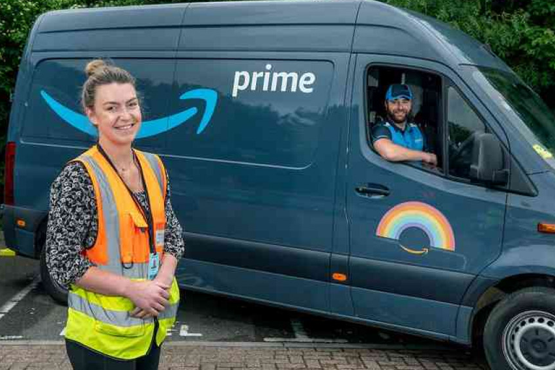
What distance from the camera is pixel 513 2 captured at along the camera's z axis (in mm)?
11236

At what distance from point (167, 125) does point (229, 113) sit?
617mm

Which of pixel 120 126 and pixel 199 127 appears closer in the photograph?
pixel 120 126

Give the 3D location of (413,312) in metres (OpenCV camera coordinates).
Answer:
(0.94, 0.88, 4.66)

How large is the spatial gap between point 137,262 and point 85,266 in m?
0.17

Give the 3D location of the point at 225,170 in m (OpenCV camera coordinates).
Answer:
(-0.41, -0.11, 5.26)

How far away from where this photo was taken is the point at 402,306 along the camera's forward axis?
4.69m

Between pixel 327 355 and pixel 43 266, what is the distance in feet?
9.55

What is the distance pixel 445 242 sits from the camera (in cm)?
450

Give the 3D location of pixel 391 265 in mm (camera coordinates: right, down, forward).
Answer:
(792, 561, 4670)

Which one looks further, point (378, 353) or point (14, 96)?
point (14, 96)

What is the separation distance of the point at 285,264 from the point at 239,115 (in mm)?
1213

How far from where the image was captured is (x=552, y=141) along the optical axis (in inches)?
180

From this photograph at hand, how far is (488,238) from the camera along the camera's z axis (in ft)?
14.3

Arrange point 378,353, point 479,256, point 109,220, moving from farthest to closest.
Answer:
1. point 378,353
2. point 479,256
3. point 109,220

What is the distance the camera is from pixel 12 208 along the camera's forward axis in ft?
21.0

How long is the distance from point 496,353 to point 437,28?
232 centimetres

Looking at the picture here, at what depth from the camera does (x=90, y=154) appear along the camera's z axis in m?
2.30

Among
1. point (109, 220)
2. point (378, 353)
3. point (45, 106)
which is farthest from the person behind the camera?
point (45, 106)

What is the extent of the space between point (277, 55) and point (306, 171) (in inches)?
36.7

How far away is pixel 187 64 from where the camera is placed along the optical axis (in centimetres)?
553

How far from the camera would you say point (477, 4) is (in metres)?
8.78

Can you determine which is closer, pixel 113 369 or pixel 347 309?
pixel 113 369
